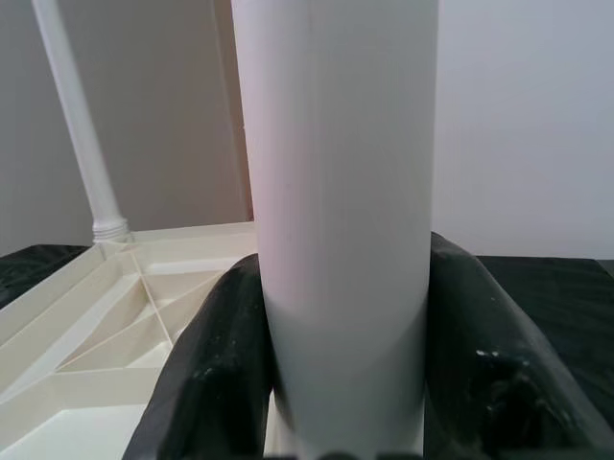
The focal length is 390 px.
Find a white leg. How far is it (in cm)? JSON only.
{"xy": [338, 74], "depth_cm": 5.6}
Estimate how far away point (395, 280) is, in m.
0.063
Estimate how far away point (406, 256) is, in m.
0.063
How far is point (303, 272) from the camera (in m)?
0.062
